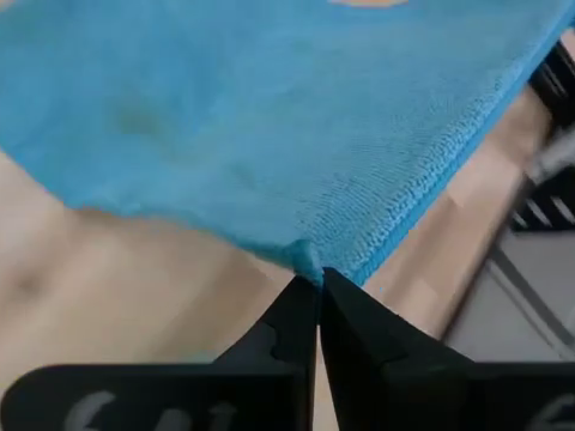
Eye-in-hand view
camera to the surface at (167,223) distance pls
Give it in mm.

305 mm.

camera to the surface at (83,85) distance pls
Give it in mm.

289 mm.

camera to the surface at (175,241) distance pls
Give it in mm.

307 mm.

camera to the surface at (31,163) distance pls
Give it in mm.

270 mm.

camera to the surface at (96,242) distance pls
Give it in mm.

284 mm.

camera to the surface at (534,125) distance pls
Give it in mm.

501 mm.

